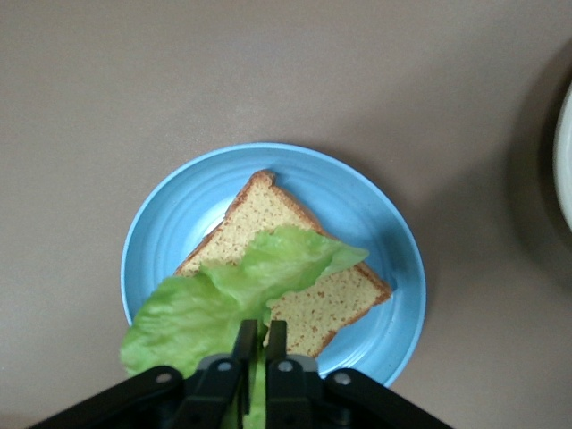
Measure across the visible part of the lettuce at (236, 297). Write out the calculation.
Physical size ≈ 12.8 cm
Edge pixels: (121, 355), (345, 244)
Size in pixels = √((345 - 121)² + (355 - 244)²) = 250 px
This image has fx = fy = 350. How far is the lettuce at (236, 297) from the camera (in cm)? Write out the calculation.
Distance from the camera = focal length × physical size / size in pixels = 350 × 12.8 / 250 = 17.9 cm
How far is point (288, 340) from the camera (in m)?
0.233
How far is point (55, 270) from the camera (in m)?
0.272
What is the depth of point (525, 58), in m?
0.198
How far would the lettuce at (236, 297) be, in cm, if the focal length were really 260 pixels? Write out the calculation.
Distance from the camera = focal length × physical size / size in pixels = 260 × 12.8 / 250 = 13.3 cm
